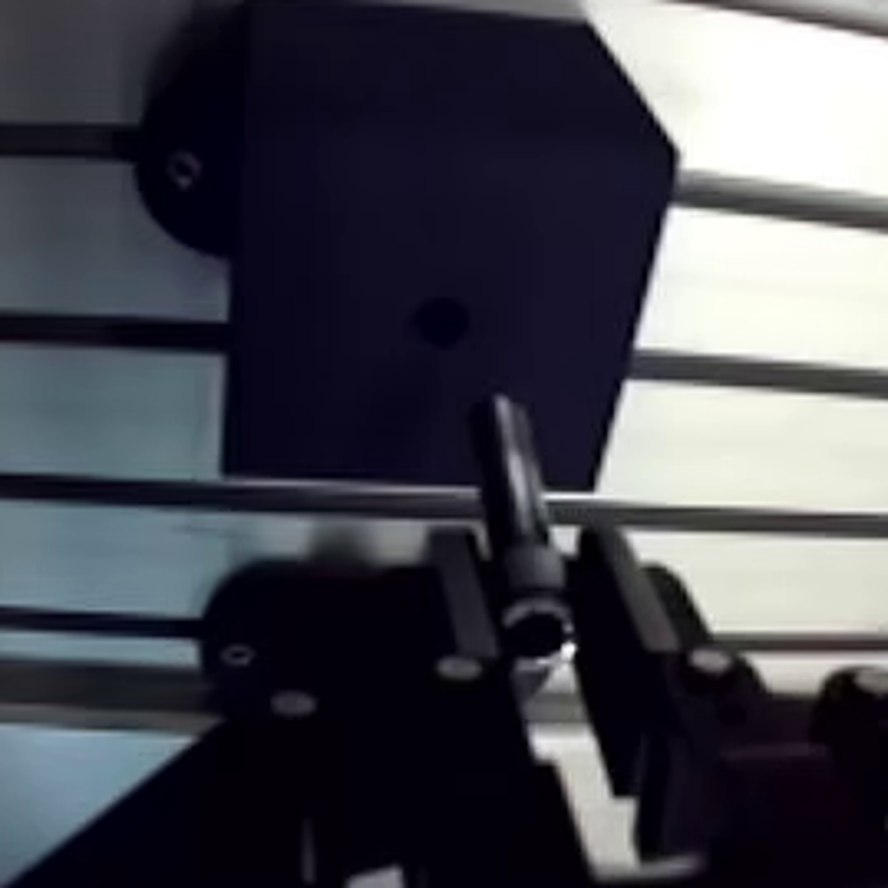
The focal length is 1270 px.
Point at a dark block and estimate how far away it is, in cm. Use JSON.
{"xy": [440, 236], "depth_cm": 21.2}
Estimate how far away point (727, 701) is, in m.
0.128
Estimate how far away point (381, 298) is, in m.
0.219
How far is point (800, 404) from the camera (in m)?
0.321
